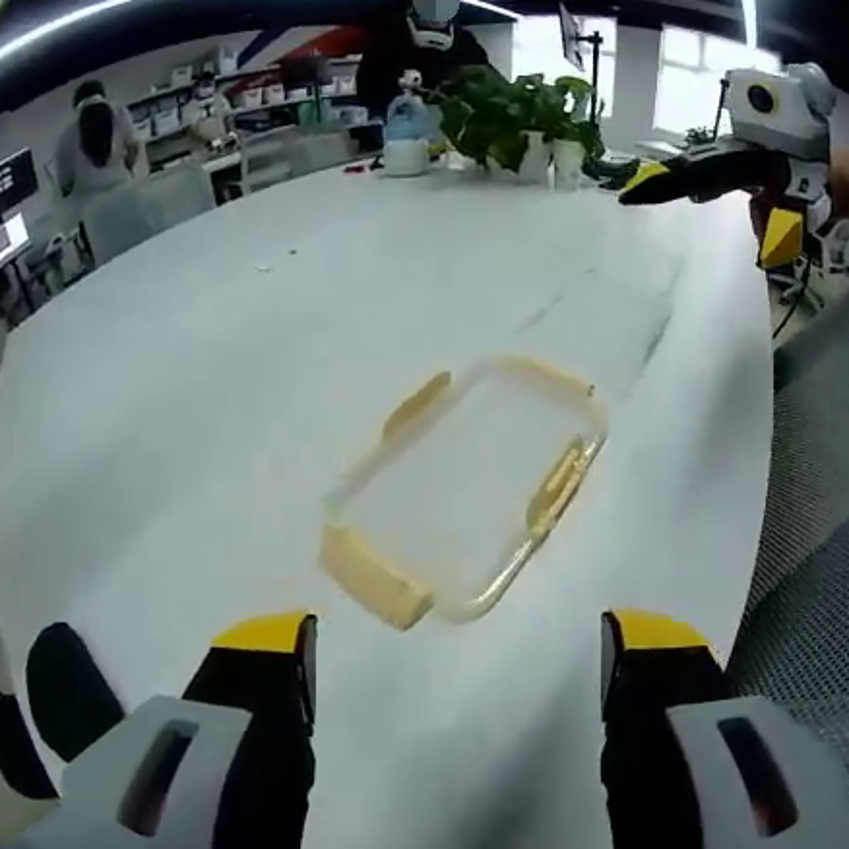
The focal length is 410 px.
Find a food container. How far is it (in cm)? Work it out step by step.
Position in the image: (437, 522)
Endpoints: (384, 424), (541, 544)
Apparent size = sqrt((541 - 384)**2 + (544 - 424)**2) = 198 px
True size ~ 11.0 cm
Depth = focal length * true size / apparent size = 410 * 11.0 / 198 = 22.8 cm
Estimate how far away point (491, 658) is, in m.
0.166
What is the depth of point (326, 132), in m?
2.168
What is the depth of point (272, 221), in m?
0.631
